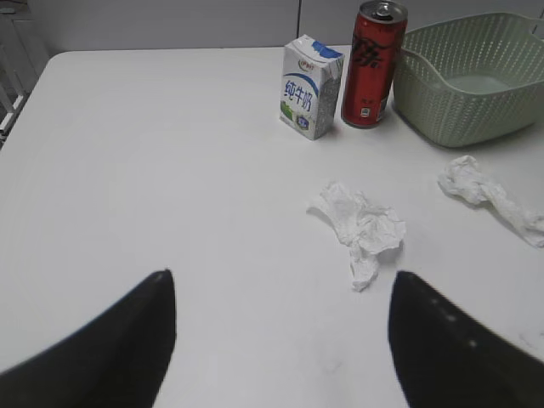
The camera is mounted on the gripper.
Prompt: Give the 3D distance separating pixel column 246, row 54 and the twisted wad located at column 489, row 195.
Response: Somewhere around 42.6 centimetres.

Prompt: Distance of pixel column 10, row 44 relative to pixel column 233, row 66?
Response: Somewhere around 35.2 centimetres.

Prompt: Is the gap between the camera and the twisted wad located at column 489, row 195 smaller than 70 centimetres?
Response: Yes

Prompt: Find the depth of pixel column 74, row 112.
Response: The camera is 56.9 centimetres from pixel column 74, row 112.

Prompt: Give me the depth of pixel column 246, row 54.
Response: Approximately 68.2 centimetres.

